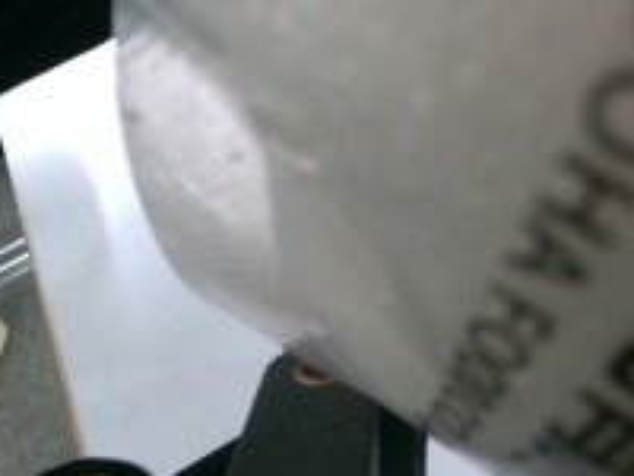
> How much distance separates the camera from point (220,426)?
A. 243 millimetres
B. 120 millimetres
A
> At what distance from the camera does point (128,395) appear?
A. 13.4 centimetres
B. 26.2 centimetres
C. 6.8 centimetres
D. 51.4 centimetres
B
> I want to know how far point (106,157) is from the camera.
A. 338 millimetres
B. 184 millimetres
A
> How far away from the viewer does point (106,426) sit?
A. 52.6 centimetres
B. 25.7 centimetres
B
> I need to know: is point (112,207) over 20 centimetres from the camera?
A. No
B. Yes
B
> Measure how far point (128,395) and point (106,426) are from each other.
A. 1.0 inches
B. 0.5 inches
B
